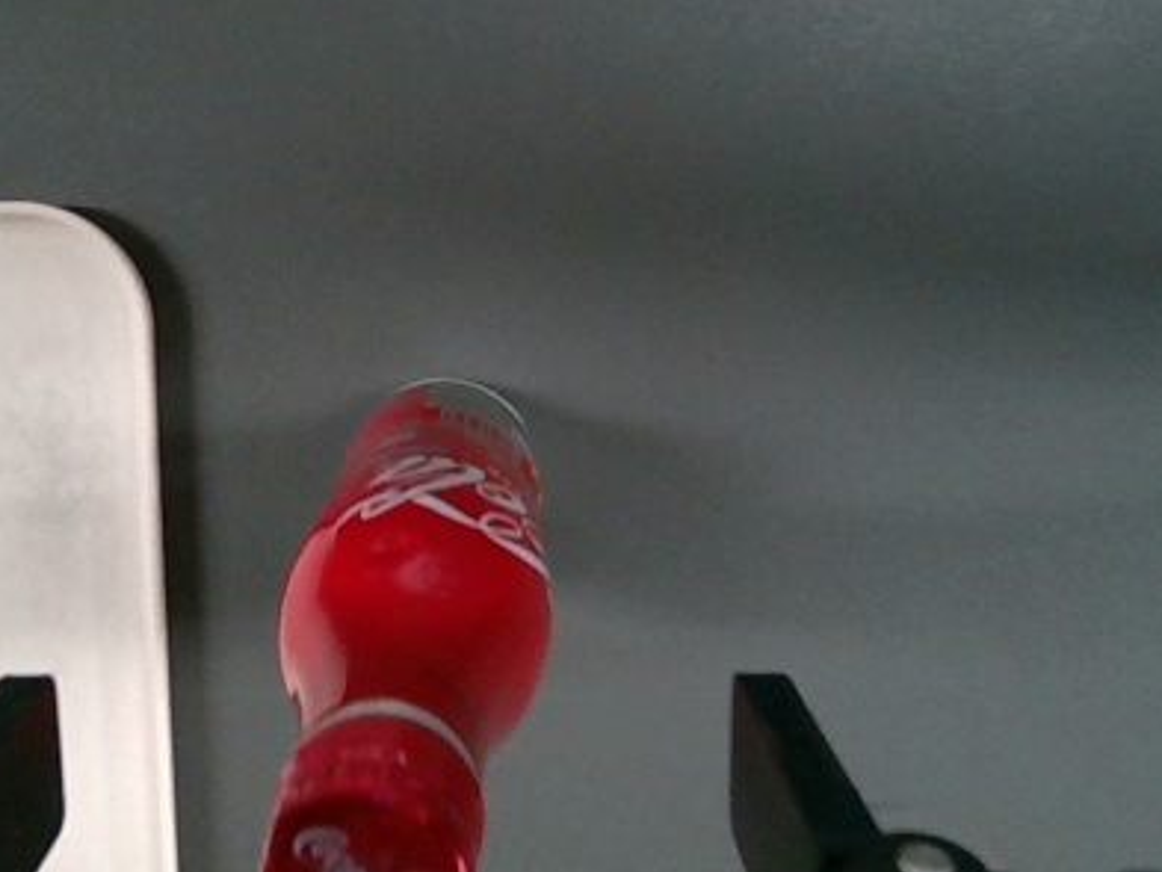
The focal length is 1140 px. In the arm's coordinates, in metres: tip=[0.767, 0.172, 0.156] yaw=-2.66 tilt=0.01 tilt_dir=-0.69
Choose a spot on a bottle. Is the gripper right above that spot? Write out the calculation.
Bottle: at (418, 598)
Going straight down, the gripper lands at: (382, 697)
Gap right in the picture: about 0.004 m
Gap up in the picture: about 0.008 m
Picture right, in the arm's axes = (cos(yaw), sin(yaw)) = (cos(-2.66), sin(-2.66)) = (-0.886, -0.463)
Picture up, in the arm's axes = (-sin(yaw), cos(yaw)) = (0.463, -0.886)
Move = gap right * picture right + gap up * picture up = 0.004 * (-0.886, -0.463) + 0.008 * (0.463, -0.886) = (0.000, -0.009) m
Goal = tip + move = (0.767, 0.172) + (0.000, -0.009) = (0.767, 0.163) m
Distance to move = sqrt(0.000^2 + (-0.009)^2) = 0.009 m
Lined up (within 0.02 m)? 0.009 < 0.02, so yes
